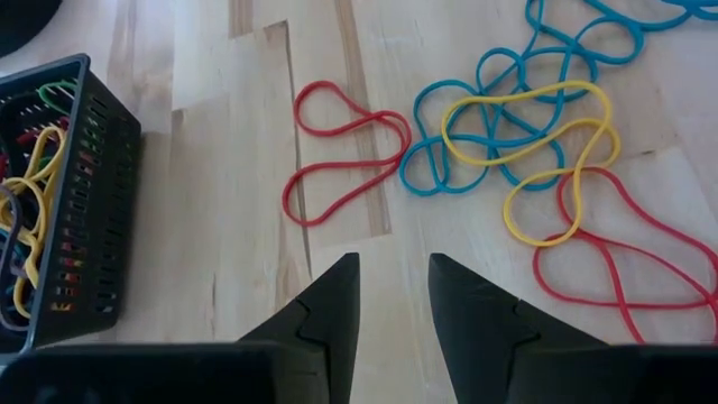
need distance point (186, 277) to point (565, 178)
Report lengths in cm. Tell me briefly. Looks like 19.8 centimeters.
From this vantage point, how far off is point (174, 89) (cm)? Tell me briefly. Depth: 24.4 centimeters.
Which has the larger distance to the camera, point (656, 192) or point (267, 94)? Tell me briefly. Probably point (267, 94).
